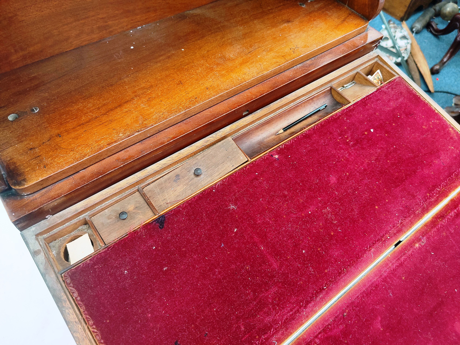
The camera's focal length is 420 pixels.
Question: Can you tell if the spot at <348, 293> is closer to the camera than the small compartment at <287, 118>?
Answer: Yes.

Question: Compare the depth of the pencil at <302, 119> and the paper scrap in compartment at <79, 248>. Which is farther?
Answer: That's the pencil.

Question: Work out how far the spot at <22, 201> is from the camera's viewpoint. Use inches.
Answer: Estimated at 18.8 in.

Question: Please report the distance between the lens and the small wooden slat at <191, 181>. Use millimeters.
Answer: 540 mm from the camera.

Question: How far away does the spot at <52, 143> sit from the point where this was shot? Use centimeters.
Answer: It's about 49.6 cm away.

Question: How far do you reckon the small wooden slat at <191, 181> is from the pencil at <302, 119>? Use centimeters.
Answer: Around 19.2 cm.

